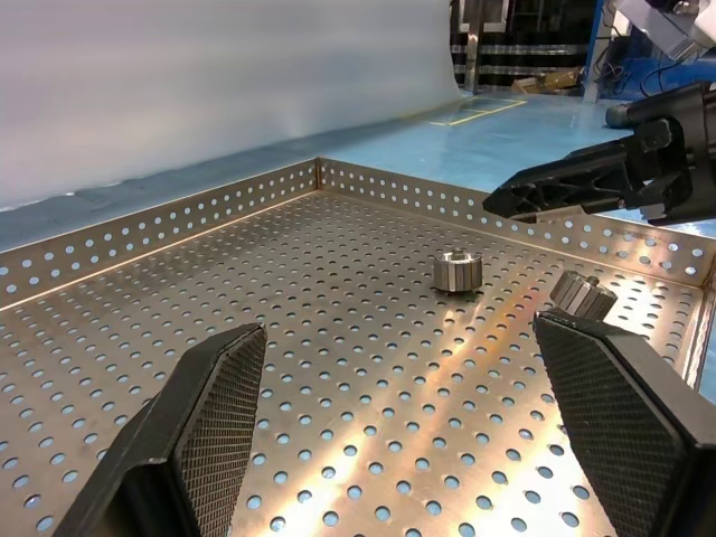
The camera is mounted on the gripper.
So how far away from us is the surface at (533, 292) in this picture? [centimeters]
It's roughly 31.6 centimeters from the lens.
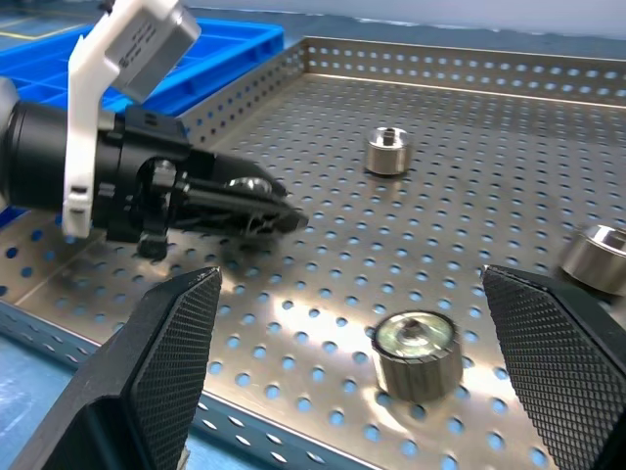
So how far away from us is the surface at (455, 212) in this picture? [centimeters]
It's roughly 26.3 centimeters from the lens.
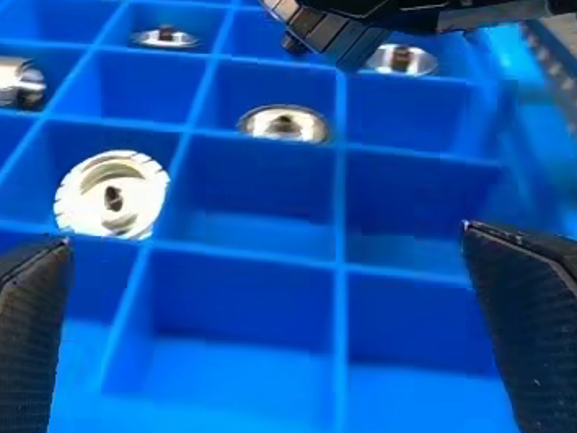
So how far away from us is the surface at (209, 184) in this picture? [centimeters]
It's roughly 22.4 centimeters from the lens.
